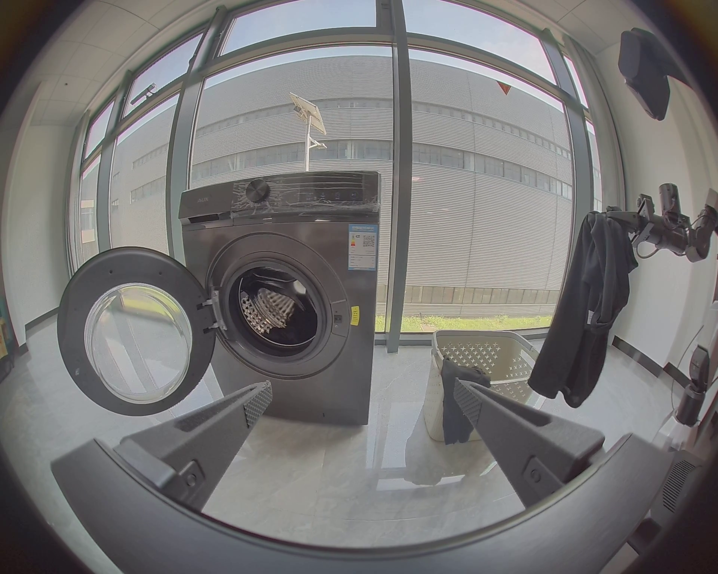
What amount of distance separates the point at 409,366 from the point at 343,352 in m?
0.609

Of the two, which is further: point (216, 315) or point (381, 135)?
point (381, 135)

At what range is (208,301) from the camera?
0.479 metres

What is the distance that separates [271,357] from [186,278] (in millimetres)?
340

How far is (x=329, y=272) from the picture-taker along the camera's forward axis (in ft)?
1.547

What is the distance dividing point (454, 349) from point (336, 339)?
472mm

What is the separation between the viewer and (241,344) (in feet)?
1.799

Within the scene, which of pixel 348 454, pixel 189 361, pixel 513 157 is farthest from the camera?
pixel 513 157

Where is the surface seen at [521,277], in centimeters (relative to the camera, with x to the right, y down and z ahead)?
(112.5, -6.6, 110.4)

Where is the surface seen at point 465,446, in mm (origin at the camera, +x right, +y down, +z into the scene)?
(382, 573, 518)

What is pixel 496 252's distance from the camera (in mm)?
1061

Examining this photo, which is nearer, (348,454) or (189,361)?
(189,361)

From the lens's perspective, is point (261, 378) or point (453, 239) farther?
point (453, 239)

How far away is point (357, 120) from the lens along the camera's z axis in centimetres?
89.3

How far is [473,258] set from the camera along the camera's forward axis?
1.075m

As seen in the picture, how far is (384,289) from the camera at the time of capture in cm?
113.4

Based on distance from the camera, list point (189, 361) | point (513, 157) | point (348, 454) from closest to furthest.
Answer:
point (189, 361)
point (348, 454)
point (513, 157)

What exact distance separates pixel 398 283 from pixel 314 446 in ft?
2.662

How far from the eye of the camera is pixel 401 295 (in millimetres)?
1019

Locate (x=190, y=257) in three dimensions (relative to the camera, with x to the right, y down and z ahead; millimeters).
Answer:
(-509, -89, 467)

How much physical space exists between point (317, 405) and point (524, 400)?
2.312 feet

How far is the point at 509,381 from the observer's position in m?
0.442

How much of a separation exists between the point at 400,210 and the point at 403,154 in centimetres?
28.3
